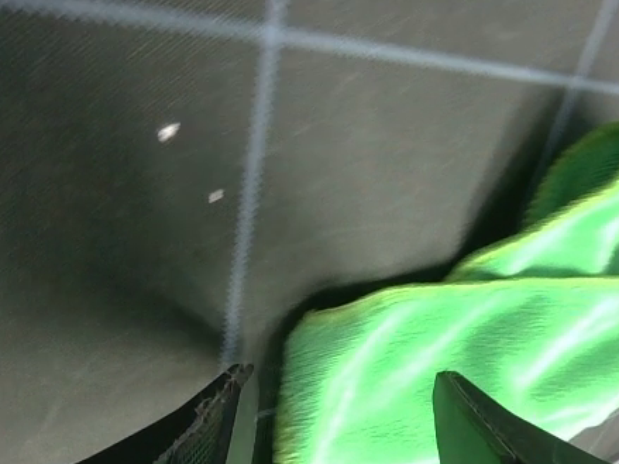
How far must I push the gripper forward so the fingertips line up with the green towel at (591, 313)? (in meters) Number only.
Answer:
0.044
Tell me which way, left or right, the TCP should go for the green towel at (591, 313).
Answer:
right
